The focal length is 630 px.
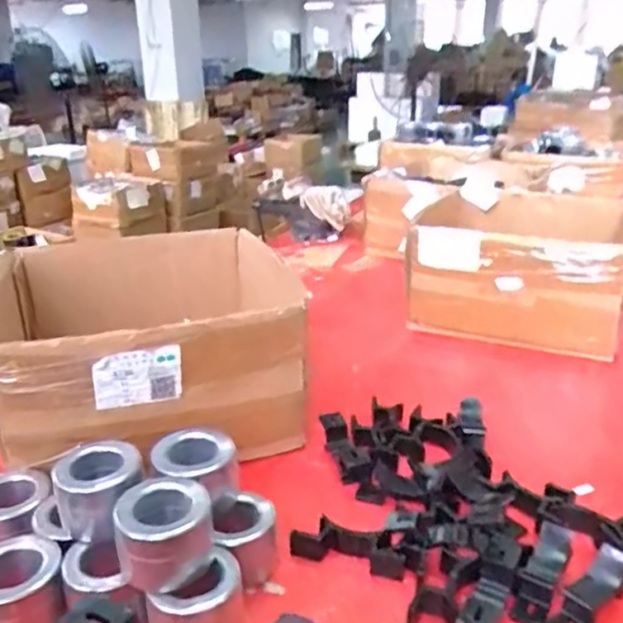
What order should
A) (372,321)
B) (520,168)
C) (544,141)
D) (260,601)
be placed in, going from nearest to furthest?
(260,601) → (372,321) → (520,168) → (544,141)

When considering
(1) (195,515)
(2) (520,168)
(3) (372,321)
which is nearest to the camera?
(1) (195,515)

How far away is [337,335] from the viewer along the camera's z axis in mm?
1030

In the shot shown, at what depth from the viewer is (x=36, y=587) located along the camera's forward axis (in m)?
0.47

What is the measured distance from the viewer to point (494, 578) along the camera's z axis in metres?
0.51

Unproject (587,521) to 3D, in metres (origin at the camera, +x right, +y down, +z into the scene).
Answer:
(0.258, 0.196, 0.589)

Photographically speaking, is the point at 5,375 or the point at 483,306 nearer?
the point at 5,375

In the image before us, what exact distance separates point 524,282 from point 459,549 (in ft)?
1.55

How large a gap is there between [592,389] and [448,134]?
48.67 inches

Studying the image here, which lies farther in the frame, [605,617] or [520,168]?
[520,168]

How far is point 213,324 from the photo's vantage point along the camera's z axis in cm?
62.3

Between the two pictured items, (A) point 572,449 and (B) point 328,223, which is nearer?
(A) point 572,449

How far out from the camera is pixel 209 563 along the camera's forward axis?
1.611 feet

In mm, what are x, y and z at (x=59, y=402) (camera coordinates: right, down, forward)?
(-239, 86, 597)

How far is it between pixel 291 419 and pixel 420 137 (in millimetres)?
1347

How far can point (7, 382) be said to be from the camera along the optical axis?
574mm

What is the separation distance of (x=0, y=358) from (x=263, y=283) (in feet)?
1.16

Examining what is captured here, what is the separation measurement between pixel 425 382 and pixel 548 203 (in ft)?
1.66

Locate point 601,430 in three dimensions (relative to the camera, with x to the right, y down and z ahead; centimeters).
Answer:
(34.6, 14.2, 75.4)

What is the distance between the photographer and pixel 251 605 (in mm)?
524

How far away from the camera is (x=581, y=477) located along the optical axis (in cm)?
67.9

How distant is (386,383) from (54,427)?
0.46 meters

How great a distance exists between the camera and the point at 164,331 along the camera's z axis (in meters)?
0.60
